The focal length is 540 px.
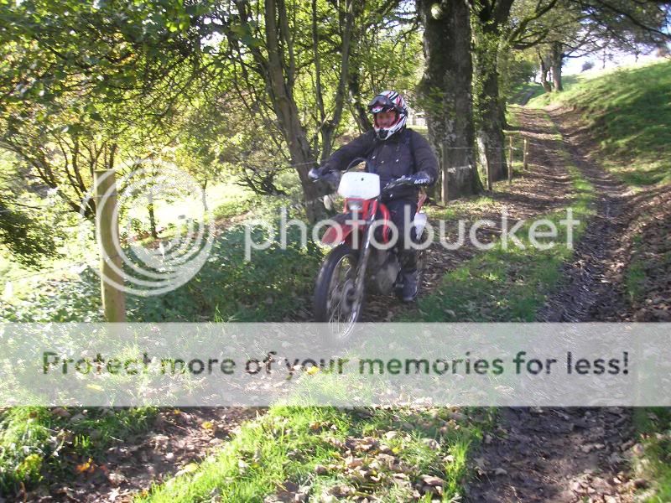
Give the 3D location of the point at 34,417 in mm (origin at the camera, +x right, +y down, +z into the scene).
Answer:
(-2306, 1277, 4168)

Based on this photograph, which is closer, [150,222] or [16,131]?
[16,131]

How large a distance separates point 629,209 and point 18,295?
44.2 ft

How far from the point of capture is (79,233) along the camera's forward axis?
858cm

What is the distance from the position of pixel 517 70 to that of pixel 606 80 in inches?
562

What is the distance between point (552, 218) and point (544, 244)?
253 cm

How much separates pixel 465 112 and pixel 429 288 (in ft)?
25.8

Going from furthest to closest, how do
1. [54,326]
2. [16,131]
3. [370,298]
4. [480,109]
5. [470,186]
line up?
1. [480,109]
2. [470,186]
3. [16,131]
4. [370,298]
5. [54,326]

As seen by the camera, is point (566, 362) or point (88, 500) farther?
point (566, 362)

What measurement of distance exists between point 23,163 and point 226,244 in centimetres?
976

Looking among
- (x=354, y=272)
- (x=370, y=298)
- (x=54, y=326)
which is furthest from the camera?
(x=370, y=298)

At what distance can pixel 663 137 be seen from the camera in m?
23.3

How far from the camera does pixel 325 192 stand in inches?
348

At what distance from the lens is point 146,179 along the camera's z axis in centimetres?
1650

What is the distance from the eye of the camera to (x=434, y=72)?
13555 mm

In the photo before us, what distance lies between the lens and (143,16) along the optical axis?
588 centimetres

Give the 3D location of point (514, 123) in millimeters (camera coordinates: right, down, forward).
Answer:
(13125, -9375, 39844)

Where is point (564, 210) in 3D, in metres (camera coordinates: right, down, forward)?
(5.57, -0.99, 13.20)

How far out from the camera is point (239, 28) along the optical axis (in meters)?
5.86

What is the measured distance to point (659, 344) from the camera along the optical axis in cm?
541

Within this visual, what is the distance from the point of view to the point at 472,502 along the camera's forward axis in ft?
11.8

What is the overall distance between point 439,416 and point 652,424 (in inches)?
62.1

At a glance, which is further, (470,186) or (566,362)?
(470,186)
